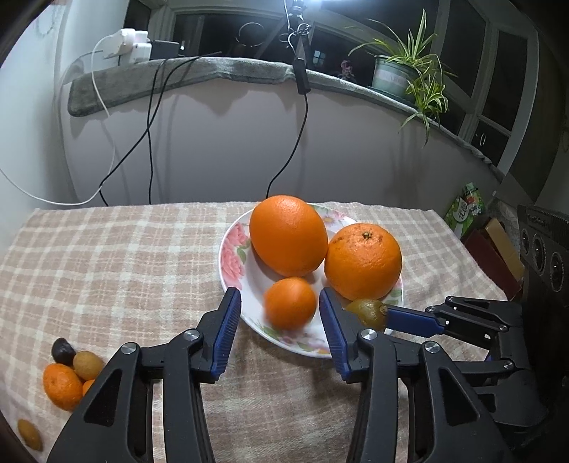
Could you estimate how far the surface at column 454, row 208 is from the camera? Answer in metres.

around 0.645 metres

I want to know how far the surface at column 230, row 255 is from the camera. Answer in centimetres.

around 18.6 centimetres

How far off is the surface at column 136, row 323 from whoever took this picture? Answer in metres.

around 0.145 metres

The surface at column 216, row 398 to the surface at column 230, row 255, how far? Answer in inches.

around 4.7 inches

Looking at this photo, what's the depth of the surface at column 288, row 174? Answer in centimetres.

around 46.1 centimetres

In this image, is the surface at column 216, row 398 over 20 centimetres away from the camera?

no

